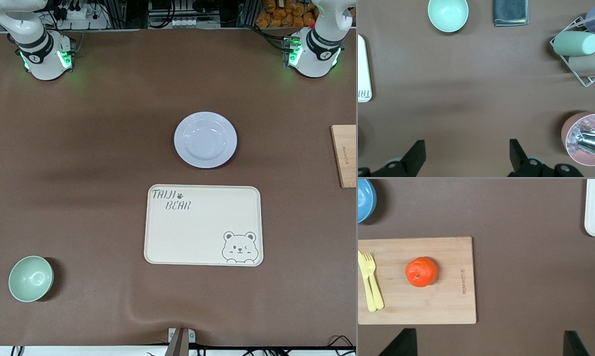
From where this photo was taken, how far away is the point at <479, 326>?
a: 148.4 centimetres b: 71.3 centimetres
b
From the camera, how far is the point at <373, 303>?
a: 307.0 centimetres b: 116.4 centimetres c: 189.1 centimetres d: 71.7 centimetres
d
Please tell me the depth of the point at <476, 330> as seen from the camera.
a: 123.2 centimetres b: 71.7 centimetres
b
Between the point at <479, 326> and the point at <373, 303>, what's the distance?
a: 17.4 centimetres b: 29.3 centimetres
b
